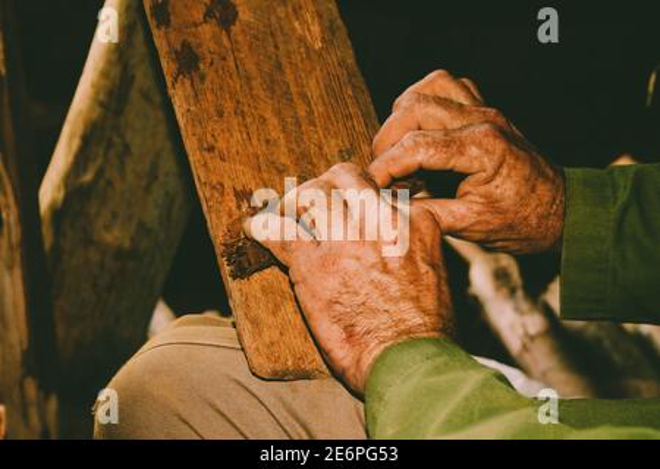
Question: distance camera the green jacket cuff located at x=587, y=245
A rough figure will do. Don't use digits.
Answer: forty-five centimetres

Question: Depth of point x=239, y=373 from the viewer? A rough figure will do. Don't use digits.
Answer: forty-three centimetres

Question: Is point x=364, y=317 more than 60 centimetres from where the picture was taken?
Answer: nope

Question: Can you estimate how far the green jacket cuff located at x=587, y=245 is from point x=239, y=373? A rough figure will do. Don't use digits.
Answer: twenty-four centimetres

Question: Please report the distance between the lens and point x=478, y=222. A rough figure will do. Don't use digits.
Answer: forty-three centimetres

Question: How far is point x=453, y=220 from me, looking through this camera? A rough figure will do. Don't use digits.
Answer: forty-two centimetres

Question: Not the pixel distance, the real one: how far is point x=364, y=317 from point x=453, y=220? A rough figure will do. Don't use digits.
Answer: nine centimetres

